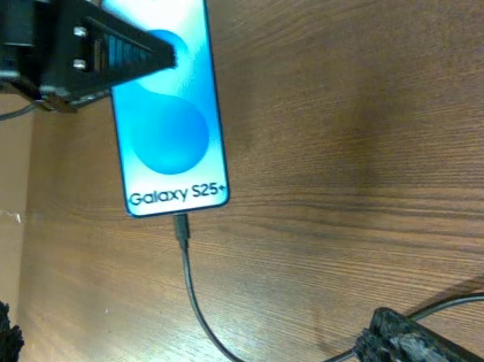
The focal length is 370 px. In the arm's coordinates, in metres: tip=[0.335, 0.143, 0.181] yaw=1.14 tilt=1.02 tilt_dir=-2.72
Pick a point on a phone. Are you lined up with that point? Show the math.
Phone: pixel (166, 102)
Going straight down, the gripper lands at: (450, 282)
Error right in the image ≈ -0.127 m
Error up in the image ≈ 0.119 m
Image right, in the arm's axes = (cos(yaw), sin(yaw)) = (cos(1.14), sin(1.14)) = (0.418, 0.909)
Image up, in the arm's axes = (-sin(yaw), cos(yaw)) = (-0.909, 0.418)
Move = error right × image right + error up × image up = -0.127 × (0.418, 0.909) + 0.119 × (-0.909, 0.418) = (-0.161, -0.066) m
Target = tip + move = (0.335, 0.143) + (-0.161, -0.066) = (0.174, 0.077) m
Distance to move = √((-0.161)² + (-0.066)²) = 0.174 m
Lined up (within 0.02 m)? 0.174 ≥ 0.02, so no
